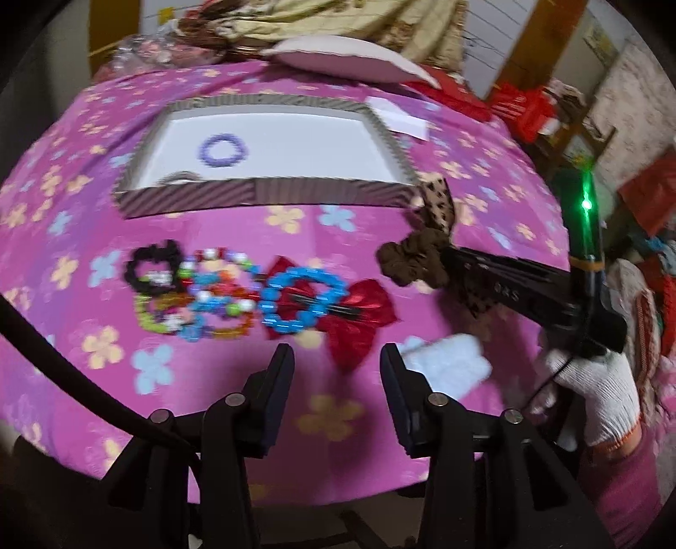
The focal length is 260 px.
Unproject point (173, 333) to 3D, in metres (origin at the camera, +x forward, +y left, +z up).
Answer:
(0.167, 0.126, -0.038)

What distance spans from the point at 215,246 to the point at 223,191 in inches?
2.05

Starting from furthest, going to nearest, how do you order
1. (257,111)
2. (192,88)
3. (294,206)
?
(192,88), (257,111), (294,206)

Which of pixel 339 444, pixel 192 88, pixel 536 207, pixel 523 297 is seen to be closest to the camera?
pixel 523 297

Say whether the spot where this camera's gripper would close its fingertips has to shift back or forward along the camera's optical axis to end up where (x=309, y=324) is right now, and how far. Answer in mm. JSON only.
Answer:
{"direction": "forward", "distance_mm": 50}

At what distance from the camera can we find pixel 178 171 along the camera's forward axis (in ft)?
0.80

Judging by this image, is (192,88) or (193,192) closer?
(193,192)

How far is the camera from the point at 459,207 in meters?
0.32

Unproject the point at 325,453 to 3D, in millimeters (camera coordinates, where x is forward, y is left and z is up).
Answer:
(153, 9, -119)

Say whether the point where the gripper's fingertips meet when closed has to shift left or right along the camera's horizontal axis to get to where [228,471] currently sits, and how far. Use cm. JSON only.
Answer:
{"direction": "left", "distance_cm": 2.7}

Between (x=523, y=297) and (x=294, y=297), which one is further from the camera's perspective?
(x=294, y=297)

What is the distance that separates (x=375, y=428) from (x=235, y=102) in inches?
17.94

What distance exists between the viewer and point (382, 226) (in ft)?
0.89

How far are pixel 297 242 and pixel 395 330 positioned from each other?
0.12 metres

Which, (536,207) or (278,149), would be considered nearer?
(278,149)

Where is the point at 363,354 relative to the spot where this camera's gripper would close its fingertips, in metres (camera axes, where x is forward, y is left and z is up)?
(0.060, -0.019, -0.018)

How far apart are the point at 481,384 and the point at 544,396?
68 mm

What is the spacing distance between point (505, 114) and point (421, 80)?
0.83 m

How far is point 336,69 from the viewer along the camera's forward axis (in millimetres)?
463

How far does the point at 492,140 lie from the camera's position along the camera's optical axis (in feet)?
1.82

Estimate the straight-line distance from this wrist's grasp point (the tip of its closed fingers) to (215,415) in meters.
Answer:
0.07

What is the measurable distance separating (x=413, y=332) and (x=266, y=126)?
339 millimetres

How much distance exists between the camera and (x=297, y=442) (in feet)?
0.50

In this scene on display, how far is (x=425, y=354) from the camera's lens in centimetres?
17.2

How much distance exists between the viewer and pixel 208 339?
173 millimetres

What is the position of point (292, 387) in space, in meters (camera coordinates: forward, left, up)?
(0.172, 0.033, -0.074)

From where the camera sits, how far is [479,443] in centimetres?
6.2
